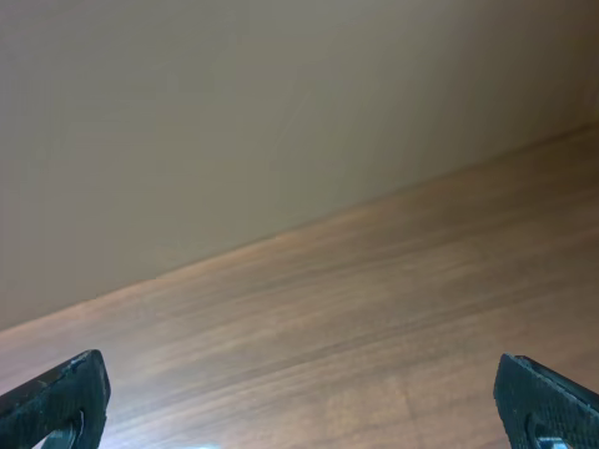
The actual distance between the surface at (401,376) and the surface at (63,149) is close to 0.490 m.
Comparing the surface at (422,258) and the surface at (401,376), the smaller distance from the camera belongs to the surface at (401,376).
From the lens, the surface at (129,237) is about 0.617 m away.
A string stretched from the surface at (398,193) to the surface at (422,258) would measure 0.141 m.
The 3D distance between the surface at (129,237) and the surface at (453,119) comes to 0.520 m.
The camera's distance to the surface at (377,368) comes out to 0.499 m.
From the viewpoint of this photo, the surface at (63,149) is 0.491 m away.
